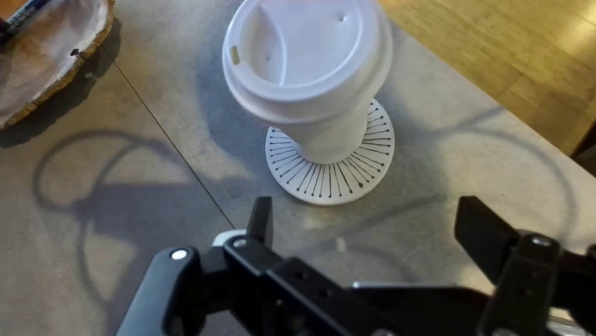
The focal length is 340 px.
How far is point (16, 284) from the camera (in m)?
0.291
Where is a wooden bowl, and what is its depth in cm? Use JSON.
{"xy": [44, 55], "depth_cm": 35.8}
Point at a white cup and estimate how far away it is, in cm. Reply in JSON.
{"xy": [307, 56], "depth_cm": 16.6}
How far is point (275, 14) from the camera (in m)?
0.169
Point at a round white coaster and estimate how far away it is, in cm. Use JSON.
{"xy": [326, 185], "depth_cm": 26.0}
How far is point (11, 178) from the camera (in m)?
0.328
